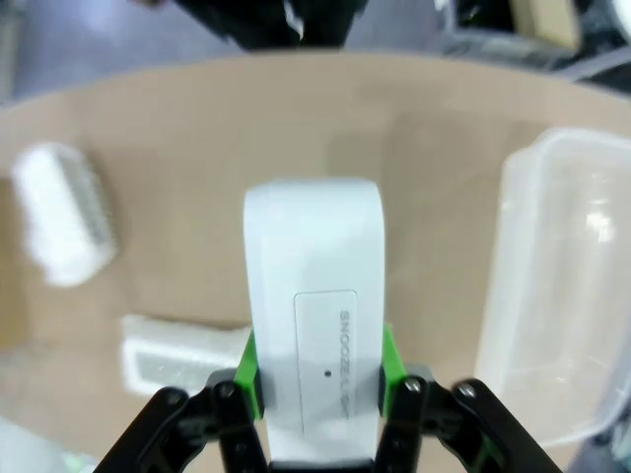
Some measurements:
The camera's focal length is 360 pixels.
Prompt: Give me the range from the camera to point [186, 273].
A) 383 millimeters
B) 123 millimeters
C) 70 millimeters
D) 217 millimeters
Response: A)

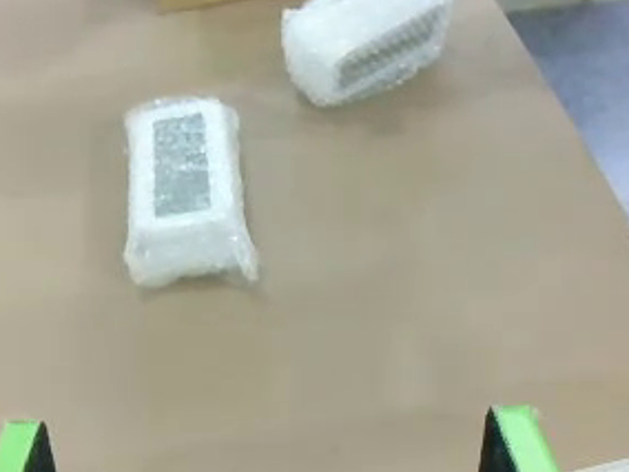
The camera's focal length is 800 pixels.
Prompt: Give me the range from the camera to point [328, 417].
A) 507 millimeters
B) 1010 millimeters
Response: A)

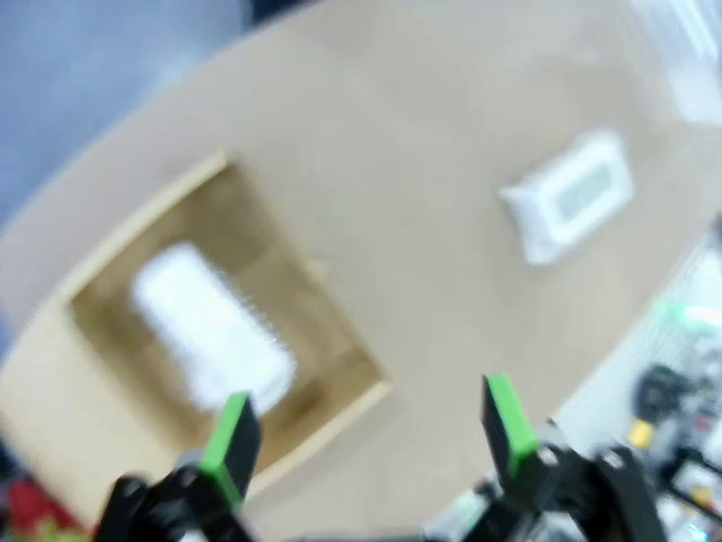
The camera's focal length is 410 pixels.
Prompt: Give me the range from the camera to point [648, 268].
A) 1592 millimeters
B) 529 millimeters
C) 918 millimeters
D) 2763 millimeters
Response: B)

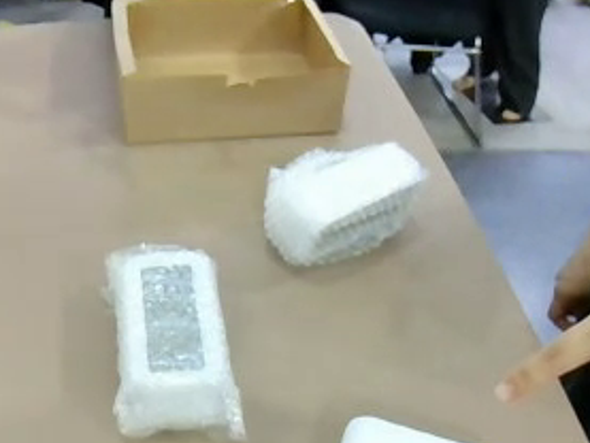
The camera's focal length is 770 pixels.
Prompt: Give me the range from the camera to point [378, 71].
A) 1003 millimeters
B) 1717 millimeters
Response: A)

